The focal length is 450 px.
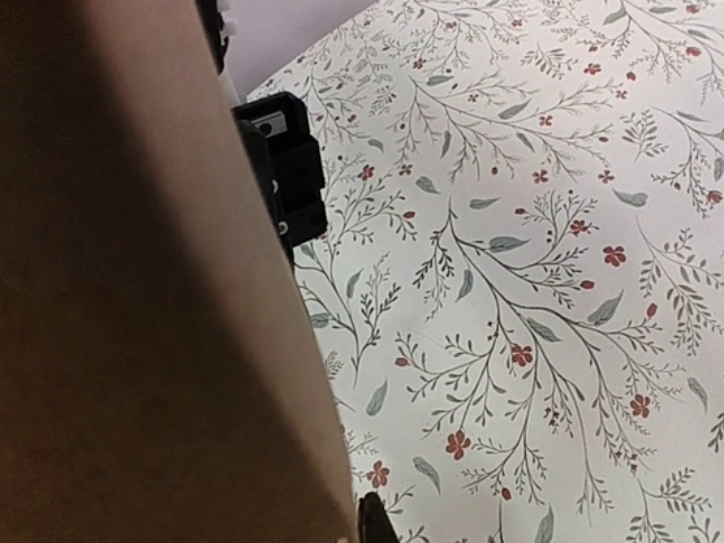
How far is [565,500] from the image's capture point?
22.5cm

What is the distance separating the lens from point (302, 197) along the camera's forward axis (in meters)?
0.20

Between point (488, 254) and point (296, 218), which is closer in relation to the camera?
point (296, 218)

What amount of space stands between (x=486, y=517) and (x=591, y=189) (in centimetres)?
24.5

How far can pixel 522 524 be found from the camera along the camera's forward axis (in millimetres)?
231

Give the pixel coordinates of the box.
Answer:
(83,298)

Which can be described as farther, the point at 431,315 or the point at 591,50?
the point at 591,50

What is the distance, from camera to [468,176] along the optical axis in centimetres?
37.3

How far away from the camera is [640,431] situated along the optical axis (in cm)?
21.9

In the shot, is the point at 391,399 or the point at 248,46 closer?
the point at 391,399

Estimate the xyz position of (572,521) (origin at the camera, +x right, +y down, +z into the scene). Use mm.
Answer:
(127, 148, 216)

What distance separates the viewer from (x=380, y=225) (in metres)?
0.40

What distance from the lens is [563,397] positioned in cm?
25.6

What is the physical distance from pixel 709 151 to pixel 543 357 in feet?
0.68

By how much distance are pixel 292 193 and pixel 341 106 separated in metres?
0.37

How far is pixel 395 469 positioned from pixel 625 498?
0.518ft

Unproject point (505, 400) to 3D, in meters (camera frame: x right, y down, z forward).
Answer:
(0.095, 0.084, 0.275)

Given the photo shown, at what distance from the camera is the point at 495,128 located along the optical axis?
38.1 cm
